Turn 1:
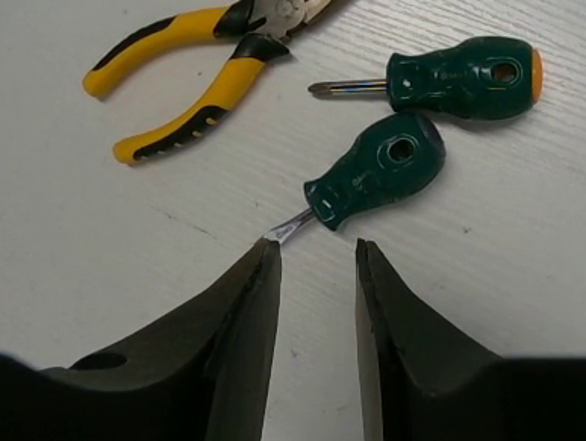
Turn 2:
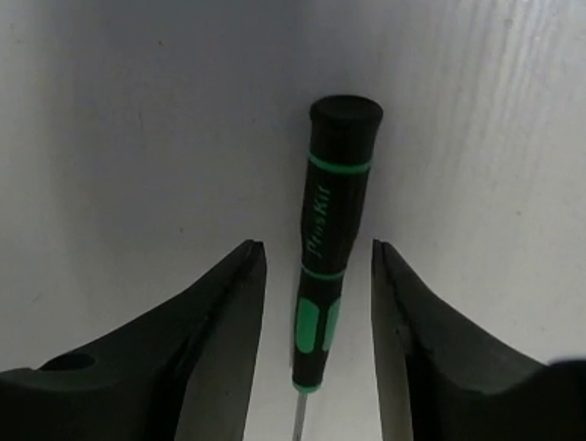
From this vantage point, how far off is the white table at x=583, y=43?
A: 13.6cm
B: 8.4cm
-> A
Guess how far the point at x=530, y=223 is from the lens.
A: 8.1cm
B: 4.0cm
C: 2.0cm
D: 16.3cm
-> D
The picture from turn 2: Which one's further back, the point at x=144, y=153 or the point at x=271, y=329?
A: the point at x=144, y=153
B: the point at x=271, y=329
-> B
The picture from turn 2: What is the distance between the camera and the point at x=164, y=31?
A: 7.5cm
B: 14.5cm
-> B
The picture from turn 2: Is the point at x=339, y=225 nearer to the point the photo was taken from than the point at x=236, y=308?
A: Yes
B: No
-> B
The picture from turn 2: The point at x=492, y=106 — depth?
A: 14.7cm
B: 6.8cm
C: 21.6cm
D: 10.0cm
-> A
